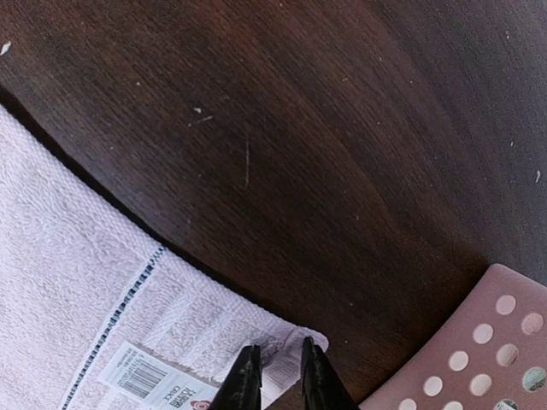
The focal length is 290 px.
- what is distance of the surface at (x=108, y=389) to the camera
- approx. 8.9 centimetres
- The surface at (x=457, y=178) is how far from the camera?
- approx. 9.4 centimetres
- How much distance separates the camera from the surface at (x=98, y=45)?
- approx. 6.2 centimetres
